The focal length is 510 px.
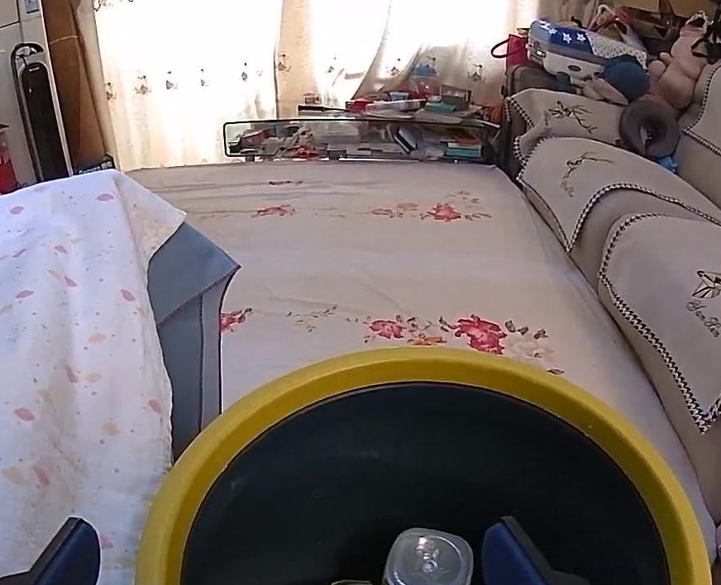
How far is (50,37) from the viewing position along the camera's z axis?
203.2 cm

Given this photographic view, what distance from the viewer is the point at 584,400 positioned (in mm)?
238

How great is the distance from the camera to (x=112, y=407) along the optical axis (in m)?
0.22

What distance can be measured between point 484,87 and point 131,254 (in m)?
2.61

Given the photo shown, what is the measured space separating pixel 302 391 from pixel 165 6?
8.992 feet

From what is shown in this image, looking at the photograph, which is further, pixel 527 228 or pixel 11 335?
pixel 527 228

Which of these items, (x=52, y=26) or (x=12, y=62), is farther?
(x=52, y=26)

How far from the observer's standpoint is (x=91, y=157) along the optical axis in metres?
2.45

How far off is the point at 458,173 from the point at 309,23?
3.747 feet

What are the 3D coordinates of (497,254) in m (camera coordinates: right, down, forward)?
(0.408, -0.121, 1.482)

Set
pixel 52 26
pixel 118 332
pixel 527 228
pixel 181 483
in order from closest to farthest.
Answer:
pixel 181 483
pixel 118 332
pixel 527 228
pixel 52 26

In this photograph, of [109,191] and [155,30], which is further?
[155,30]

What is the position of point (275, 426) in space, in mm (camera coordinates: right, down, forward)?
(-40, 64, 236)

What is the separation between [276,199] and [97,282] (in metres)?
1.64

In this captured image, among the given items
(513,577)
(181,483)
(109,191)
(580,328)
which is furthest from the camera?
(580,328)

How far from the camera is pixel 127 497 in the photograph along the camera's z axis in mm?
195

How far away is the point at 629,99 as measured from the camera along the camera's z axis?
176.0 centimetres

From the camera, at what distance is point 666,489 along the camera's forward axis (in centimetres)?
18.7

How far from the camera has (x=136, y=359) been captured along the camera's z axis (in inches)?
9.73

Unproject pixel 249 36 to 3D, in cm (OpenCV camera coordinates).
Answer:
(-52.5, -137.5, 240.1)

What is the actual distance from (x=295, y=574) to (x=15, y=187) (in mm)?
2466

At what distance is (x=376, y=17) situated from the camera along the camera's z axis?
2.37 meters

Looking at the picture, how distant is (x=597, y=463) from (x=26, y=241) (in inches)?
13.93
